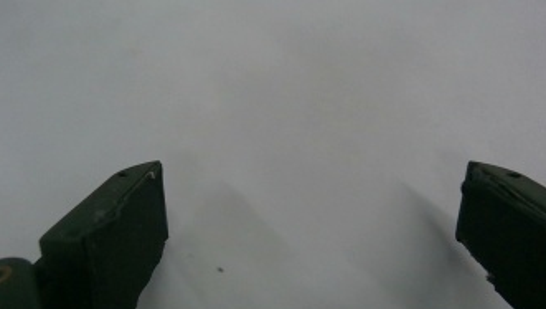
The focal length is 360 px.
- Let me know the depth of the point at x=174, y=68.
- 5 inches
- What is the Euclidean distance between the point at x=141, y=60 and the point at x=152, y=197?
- 3 inches
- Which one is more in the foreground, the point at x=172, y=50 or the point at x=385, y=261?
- the point at x=385, y=261
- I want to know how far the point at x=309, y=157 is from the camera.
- 5 inches
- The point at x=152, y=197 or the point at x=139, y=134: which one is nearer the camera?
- the point at x=152, y=197
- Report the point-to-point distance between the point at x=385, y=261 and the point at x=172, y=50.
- 4 inches
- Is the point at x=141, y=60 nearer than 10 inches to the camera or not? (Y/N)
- Y
